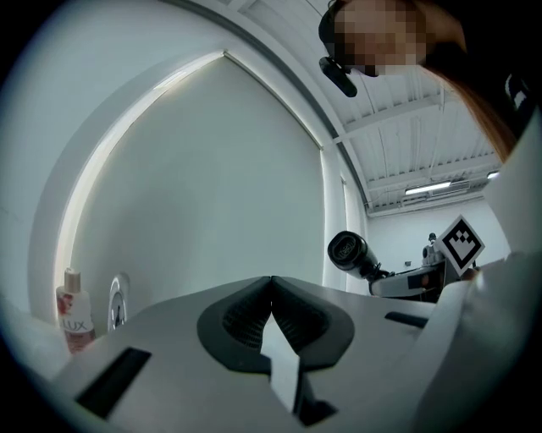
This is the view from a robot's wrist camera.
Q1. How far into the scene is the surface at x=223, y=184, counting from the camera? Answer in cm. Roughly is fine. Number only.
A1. 56

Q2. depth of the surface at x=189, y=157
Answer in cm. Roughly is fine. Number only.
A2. 45

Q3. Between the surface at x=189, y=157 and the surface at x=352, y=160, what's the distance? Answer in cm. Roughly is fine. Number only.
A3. 245

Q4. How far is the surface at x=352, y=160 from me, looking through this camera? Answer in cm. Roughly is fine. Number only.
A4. 195

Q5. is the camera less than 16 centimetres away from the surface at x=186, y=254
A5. no

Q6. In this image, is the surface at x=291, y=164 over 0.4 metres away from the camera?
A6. yes

